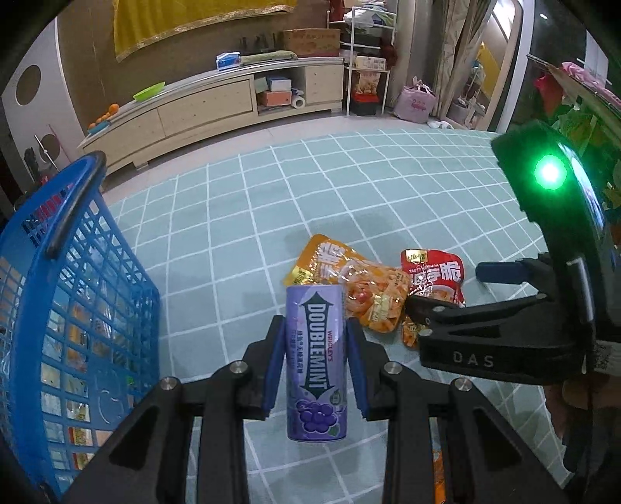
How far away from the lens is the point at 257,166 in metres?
0.277

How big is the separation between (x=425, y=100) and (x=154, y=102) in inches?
66.85

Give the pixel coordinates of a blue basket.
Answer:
[58,294]

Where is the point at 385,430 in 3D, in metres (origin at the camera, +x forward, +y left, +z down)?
(0.119, -0.046, 0.110)

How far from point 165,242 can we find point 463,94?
2.532m

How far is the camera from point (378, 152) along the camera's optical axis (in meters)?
0.302

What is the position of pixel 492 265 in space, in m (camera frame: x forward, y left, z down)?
(0.166, -0.157, 0.005)

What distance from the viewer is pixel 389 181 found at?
0.264 m

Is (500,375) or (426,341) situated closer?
(500,375)

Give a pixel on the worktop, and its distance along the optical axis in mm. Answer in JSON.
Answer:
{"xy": [349, 186], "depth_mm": 255}

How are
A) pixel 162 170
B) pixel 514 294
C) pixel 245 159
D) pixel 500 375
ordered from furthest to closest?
pixel 162 170 → pixel 245 159 → pixel 514 294 → pixel 500 375

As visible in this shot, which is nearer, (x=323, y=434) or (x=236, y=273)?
(x=323, y=434)

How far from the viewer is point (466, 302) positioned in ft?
0.570

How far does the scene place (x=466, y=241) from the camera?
0.698ft

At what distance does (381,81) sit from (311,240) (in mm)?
1644

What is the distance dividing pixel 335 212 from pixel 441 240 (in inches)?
4.37

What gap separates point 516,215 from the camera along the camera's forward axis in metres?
0.243

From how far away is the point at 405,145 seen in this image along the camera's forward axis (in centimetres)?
32.0

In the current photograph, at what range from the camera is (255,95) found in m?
1.094

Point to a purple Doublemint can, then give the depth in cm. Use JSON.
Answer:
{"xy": [315, 360], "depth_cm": 9.7}
